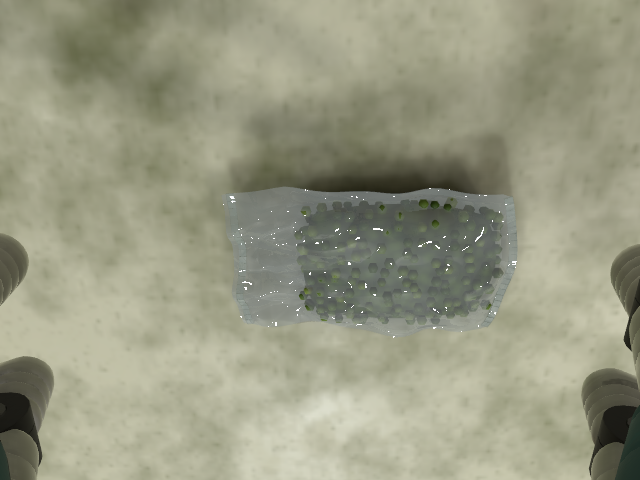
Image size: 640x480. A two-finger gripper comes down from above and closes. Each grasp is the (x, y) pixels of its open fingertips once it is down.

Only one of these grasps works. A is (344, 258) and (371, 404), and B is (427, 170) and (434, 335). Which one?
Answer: B

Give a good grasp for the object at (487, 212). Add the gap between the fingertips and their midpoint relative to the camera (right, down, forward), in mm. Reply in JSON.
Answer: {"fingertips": [[397, 167], [398, 338]], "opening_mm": 90, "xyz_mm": [38, 9, 239]}

